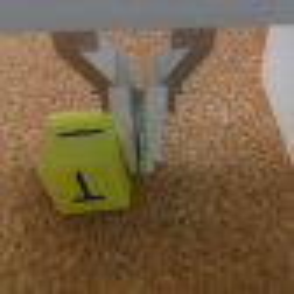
How broad is the yellow block? No need to be exact.
=> 34 millimetres
How far off is the yellow block from whoever took this picture? No need to be exact.
=> 147 millimetres
